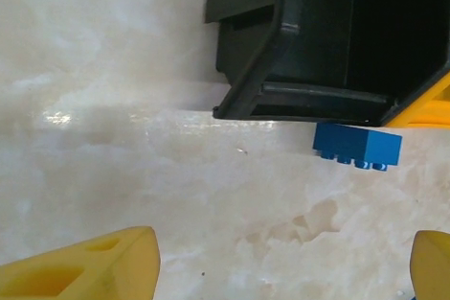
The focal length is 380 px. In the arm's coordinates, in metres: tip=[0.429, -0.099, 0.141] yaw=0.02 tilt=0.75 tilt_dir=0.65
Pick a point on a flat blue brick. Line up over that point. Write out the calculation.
Flat blue brick: at (358, 145)
Going straight down, the gripper lands at: (140, 168)
Gap right in the picture ≈ 0.115 m
Gap up in the picture ≈ 0.009 m
Picture right, in the arm's axes = (cos(yaw), sin(yaw)) = (cos(0.02), sin(0.02)) = (1.000, 0.020)
Picture up, in the arm's axes = (-sin(yaw), cos(yaw)) = (-0.020, 1.000)
Move = gap right · picture right + gap up · picture up = 0.115 · (1.000, 0.020) + 0.009 · (-0.020, 1.000) = (0.115, 0.011) m
Target = tip + move = (0.429, -0.099) + (0.115, 0.011) = (0.544, -0.088) m
Length of the move = √(0.115² + 0.011²) = 0.116 m
Lined up before moving (within 0.02 m)? 0.116 ≥ 0.02, so no
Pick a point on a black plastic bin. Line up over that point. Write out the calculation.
Black plastic bin: at (297, 93)
Going straight down, the gripper lands at: (140, 168)
Gap right in the picture ≈ 0.066 m
Gap up in the picture ≈ 0.040 m
Picture right, in the arm's axes = (cos(yaw), sin(yaw)) = (cos(0.02), sin(0.02)) = (1.000, 0.020)
Picture up, in the arm's axes = (-sin(yaw), cos(yaw)) = (-0.020, 1.000)
Move = gap right · picture right + gap up · picture up = 0.066 · (1.000, 0.020) + 0.040 · (-0.020, 1.000) = (0.065, 0.041) m
Target = tip + move = (0.429, -0.099) + (0.065, 0.041) = (0.494, -0.058) m
Length of the move = √(0.065² + 0.041²) = 0.077 m
Lined up before moving (within 0.02 m)? 0.077 ≥ 0.02, so no
